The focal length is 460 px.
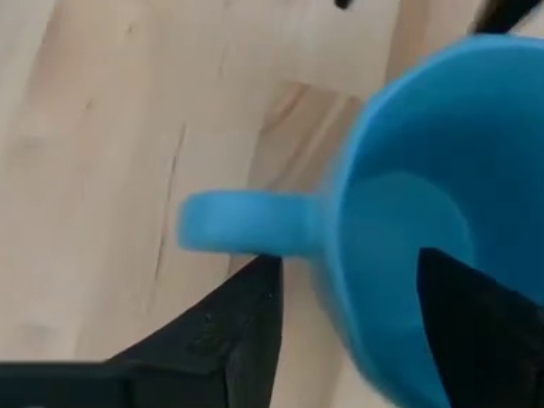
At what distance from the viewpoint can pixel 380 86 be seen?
19.0 cm

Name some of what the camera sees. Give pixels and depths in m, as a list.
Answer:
- handle (239, 224): 0.098 m

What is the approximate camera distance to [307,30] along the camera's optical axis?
0.191 meters

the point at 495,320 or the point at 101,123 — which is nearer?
the point at 495,320

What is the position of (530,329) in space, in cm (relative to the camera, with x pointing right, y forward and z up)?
(3.8, 6.4, -1.9)

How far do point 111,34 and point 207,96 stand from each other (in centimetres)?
4.5

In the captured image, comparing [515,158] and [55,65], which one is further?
[55,65]

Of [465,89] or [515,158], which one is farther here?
[515,158]

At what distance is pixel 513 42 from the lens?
91 millimetres

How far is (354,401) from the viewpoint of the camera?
0.570ft

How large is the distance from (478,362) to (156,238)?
0.424 feet

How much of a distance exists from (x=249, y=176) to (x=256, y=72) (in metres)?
0.044

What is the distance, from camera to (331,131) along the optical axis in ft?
0.611

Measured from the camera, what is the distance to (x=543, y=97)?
0.345 ft

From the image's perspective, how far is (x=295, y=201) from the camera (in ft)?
0.328

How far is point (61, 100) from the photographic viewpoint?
0.182 meters

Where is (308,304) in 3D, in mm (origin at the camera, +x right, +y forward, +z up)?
(14, 177, -39)

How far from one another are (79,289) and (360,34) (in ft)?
0.495
